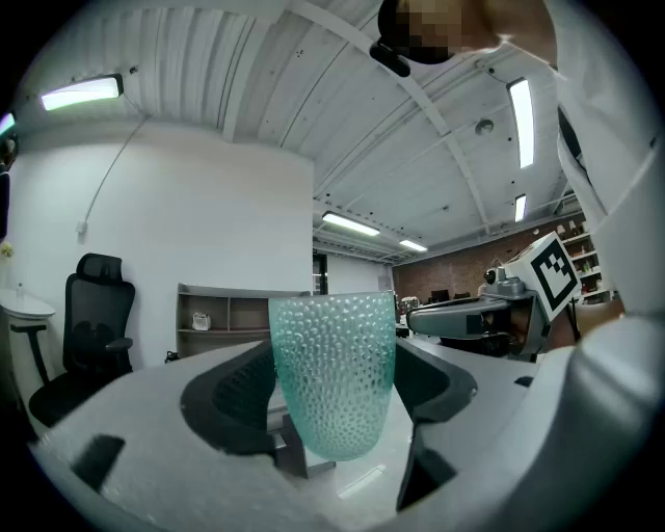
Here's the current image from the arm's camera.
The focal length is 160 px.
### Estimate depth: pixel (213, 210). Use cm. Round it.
About 99 centimeters.

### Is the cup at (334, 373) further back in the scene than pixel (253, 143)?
No.

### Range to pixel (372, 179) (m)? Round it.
That's 2.12 meters.

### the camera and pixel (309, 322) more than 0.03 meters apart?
Yes.

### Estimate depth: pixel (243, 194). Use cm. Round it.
115 centimeters.

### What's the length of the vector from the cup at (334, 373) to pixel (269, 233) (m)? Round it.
It's about 1.31 meters.

